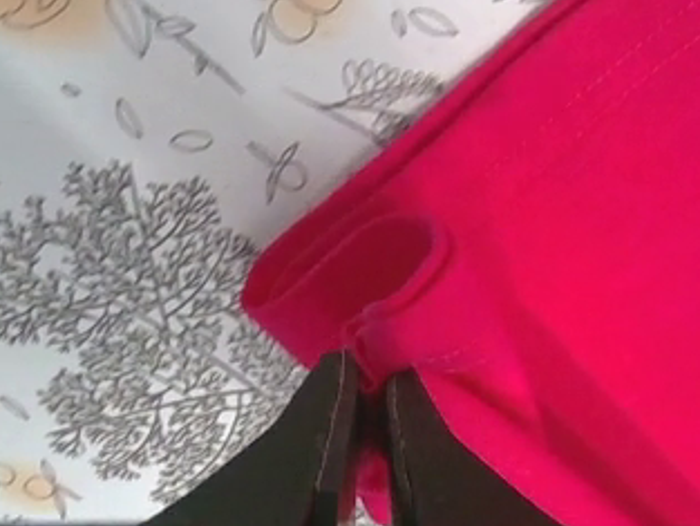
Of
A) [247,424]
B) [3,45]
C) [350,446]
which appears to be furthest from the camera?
[247,424]

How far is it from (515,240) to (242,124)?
0.060 m

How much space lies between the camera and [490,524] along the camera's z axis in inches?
3.09

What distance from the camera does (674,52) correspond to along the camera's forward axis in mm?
162

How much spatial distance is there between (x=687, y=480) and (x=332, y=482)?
142 millimetres

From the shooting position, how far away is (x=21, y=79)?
16.0 centimetres

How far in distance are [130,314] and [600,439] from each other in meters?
0.111

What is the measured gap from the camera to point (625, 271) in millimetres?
185

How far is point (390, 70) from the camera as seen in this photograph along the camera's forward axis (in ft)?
0.534

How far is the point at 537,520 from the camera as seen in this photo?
8.2cm

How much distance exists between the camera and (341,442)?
11.2 cm

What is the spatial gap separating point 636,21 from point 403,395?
0.282ft

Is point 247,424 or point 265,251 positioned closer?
point 265,251

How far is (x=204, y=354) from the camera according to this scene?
18.9 cm

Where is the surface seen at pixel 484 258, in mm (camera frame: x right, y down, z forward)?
(28, -1, 181)

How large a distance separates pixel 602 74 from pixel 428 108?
33 millimetres

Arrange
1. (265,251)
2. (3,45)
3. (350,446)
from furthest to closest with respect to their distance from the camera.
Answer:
(265,251) → (3,45) → (350,446)

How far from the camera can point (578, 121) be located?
0.168m

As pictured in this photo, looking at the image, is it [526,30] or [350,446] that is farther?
[526,30]

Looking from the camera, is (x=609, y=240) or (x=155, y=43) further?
(x=609, y=240)

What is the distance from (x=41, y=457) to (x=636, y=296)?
0.451 ft

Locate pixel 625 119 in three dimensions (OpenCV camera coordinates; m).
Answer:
(0.053, -0.028, 0.168)

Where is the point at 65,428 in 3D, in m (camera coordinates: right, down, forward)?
(-0.063, 0.037, 0.196)
